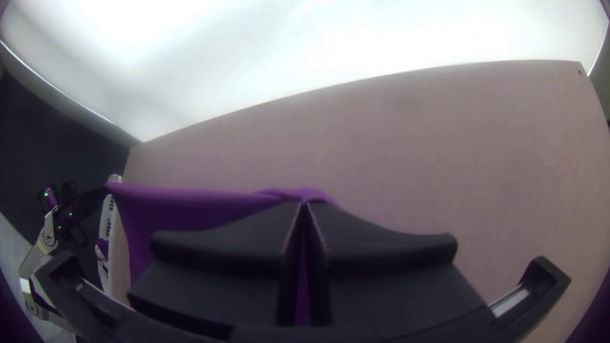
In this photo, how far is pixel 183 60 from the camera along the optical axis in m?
0.403

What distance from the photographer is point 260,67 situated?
1.361ft

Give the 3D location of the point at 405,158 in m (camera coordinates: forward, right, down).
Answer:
(0.192, 0.094, 0.012)

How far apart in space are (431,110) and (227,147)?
0.935 ft

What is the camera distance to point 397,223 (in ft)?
0.568

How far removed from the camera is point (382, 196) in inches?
7.46

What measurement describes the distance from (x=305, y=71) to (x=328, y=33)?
103 mm

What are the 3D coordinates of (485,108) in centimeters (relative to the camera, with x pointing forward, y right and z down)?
(16.3, 18.3, -3.7)

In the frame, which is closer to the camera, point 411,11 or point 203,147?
point 411,11

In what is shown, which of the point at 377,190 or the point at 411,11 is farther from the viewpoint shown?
the point at 411,11

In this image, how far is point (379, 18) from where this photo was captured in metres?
0.277

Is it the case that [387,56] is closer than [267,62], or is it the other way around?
[387,56]

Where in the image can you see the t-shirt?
(190, 206)

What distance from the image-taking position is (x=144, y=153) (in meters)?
0.532

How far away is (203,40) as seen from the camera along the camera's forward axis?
1.159ft

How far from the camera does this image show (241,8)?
11.35 inches

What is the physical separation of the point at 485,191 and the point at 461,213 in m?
0.031

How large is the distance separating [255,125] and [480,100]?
0.958ft
